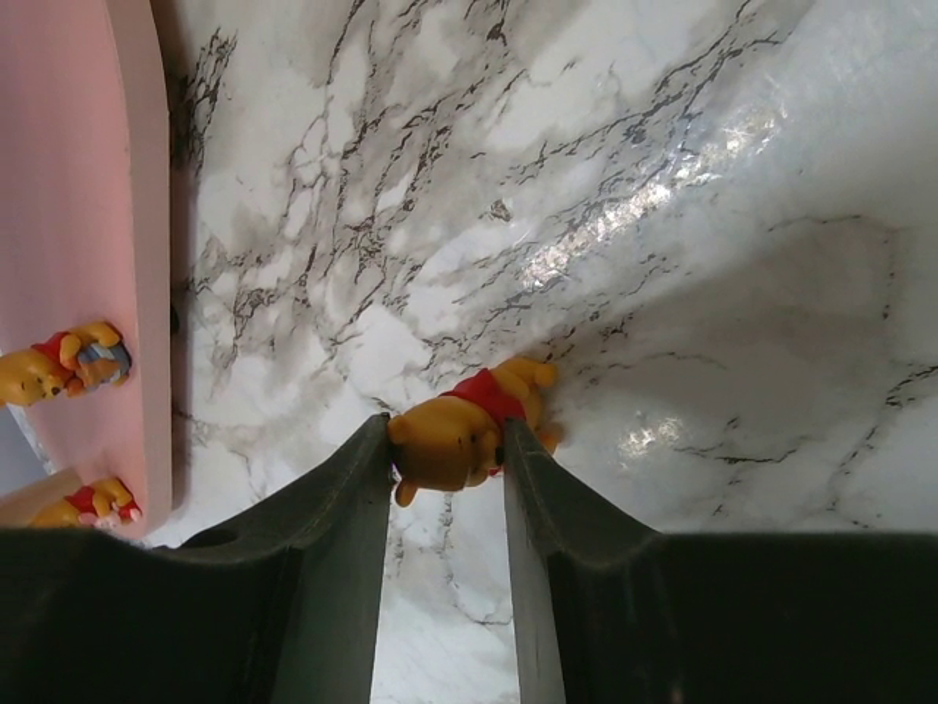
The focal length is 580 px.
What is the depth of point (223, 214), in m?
0.23
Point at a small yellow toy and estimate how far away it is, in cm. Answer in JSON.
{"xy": [447, 440], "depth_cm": 13.7}
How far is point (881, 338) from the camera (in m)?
0.11
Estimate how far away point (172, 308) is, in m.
0.29
